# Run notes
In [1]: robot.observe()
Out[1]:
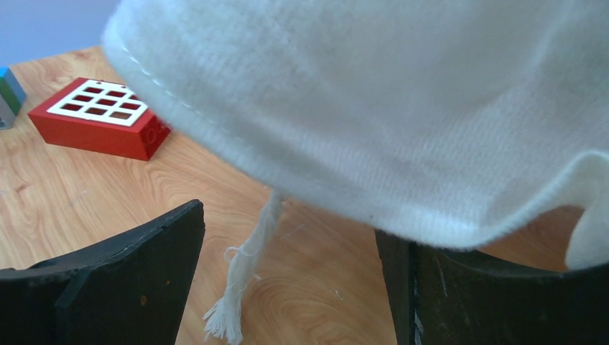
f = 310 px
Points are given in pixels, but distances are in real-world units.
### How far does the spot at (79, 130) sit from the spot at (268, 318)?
0.216 m

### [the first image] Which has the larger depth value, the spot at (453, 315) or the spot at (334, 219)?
the spot at (334, 219)

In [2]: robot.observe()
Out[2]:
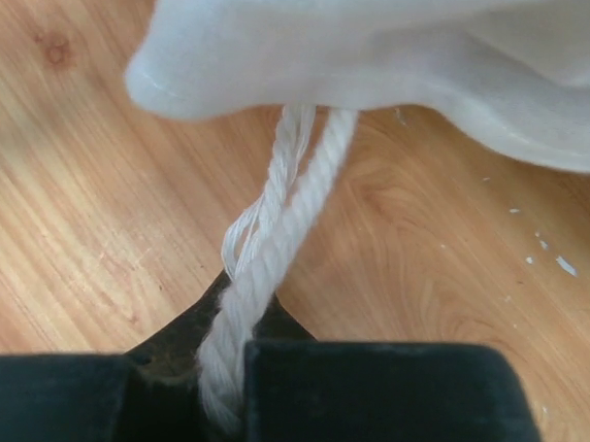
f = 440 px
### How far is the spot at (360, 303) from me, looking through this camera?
0.155 m

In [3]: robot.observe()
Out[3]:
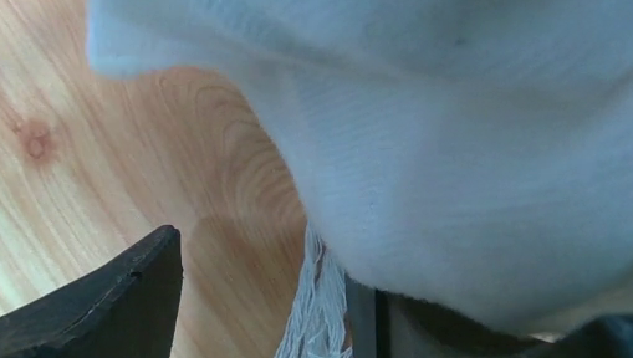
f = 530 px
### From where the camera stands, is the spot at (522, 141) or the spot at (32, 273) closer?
the spot at (522, 141)

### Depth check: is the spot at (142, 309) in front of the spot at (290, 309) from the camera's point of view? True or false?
true

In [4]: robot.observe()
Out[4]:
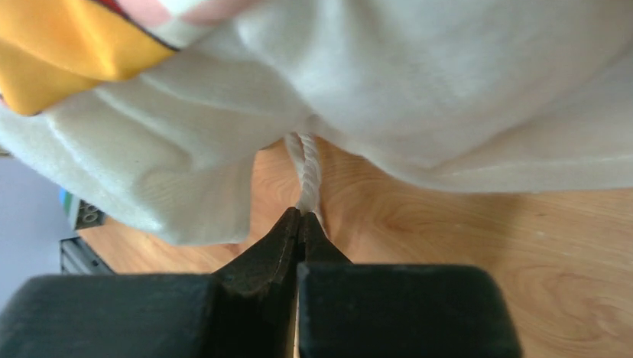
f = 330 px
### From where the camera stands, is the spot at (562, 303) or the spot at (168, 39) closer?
the spot at (168, 39)

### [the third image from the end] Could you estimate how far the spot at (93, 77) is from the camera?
0.154 m

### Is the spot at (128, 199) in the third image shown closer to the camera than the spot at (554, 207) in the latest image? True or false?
false

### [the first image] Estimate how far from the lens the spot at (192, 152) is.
0.279 m

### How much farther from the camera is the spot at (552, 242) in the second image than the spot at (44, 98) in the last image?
0.109 m

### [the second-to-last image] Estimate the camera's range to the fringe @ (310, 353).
0.155 m

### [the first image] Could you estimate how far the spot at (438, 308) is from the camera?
0.079 m

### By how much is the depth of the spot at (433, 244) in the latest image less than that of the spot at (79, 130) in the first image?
0.109 m

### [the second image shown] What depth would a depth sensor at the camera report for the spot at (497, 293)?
0.160 m

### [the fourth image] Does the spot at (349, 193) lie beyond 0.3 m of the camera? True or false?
false

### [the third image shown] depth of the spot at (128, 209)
0.159 m

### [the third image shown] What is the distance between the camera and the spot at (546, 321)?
0.081 m

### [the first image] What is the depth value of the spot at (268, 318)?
0.182 m

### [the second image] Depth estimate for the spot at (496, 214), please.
0.162 m

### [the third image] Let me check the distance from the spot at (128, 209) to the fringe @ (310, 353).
0.069 m

